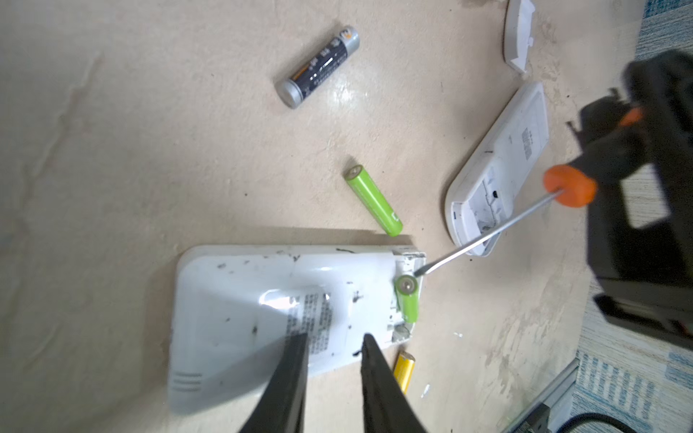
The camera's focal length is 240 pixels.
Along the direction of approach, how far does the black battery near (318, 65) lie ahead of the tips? 4.9cm
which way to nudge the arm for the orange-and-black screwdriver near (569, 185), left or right right
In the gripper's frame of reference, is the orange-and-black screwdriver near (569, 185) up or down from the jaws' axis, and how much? 5.0cm up
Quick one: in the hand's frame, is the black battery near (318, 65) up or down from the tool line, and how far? 9.2cm up
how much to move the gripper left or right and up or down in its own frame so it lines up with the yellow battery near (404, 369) 4.7cm to the right, then 6.6cm down
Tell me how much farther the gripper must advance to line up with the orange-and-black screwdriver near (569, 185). 3.4cm
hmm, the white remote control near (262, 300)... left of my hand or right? left
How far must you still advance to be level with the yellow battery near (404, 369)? 3.3cm
